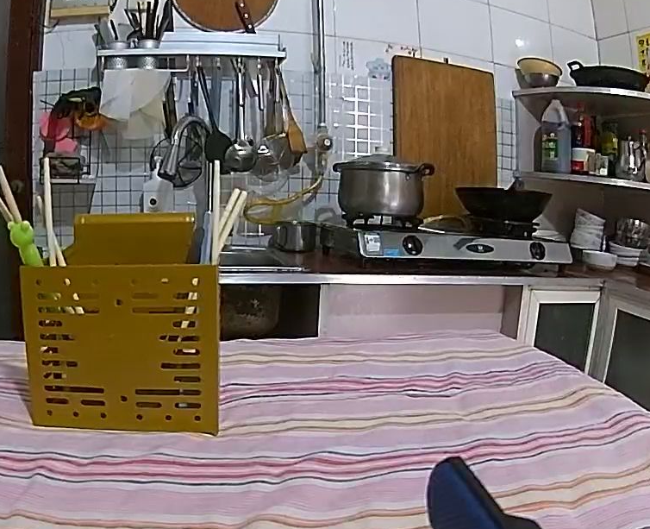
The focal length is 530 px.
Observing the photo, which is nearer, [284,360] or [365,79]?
[284,360]

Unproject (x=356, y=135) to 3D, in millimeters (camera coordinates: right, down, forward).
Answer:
(119, -440, 1802)

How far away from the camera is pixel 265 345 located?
593mm

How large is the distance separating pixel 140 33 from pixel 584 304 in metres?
1.603

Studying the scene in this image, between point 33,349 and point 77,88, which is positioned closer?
point 33,349

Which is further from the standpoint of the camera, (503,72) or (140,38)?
(503,72)

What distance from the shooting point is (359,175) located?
1.448 meters

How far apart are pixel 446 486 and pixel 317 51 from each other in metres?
1.805

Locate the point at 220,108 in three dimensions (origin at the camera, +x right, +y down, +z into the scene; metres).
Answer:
(-0.314, -0.496, 1.605)

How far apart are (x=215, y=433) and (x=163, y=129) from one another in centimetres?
136.9

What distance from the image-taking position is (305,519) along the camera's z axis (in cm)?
27.8

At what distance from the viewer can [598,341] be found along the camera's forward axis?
1.483 m

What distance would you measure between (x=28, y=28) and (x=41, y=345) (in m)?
1.589

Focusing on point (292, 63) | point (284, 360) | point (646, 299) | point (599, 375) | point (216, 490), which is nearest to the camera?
point (216, 490)

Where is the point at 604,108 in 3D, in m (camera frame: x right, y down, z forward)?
(1.123, -0.611, 1.816)

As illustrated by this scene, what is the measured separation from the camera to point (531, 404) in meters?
0.452

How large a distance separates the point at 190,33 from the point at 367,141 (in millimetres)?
697

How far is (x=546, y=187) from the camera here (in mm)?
2004

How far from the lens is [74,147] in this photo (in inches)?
60.16

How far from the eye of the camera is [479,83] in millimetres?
1909

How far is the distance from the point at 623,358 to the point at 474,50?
1231mm

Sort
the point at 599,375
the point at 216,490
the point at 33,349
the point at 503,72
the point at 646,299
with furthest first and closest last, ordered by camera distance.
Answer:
1. the point at 503,72
2. the point at 599,375
3. the point at 646,299
4. the point at 33,349
5. the point at 216,490

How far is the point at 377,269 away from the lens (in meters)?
1.293
